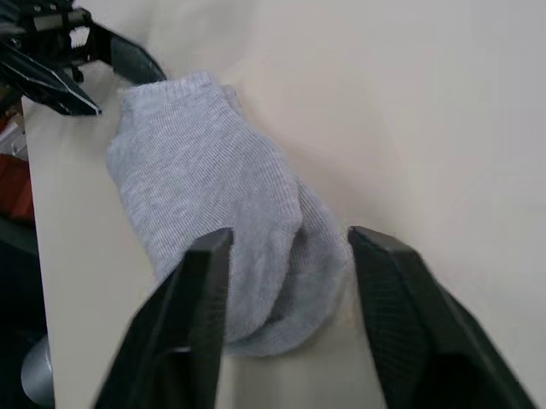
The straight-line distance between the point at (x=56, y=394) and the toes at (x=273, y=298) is 14.9 cm.
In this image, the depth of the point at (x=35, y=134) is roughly 32.3 cm.
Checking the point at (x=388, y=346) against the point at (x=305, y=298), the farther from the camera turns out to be the point at (x=305, y=298).
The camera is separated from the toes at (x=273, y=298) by 10.0 cm.
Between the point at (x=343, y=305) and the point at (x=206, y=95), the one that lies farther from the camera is the point at (x=206, y=95).
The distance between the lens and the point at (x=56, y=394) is 16.9 cm.
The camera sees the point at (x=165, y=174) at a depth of 15.5 cm.
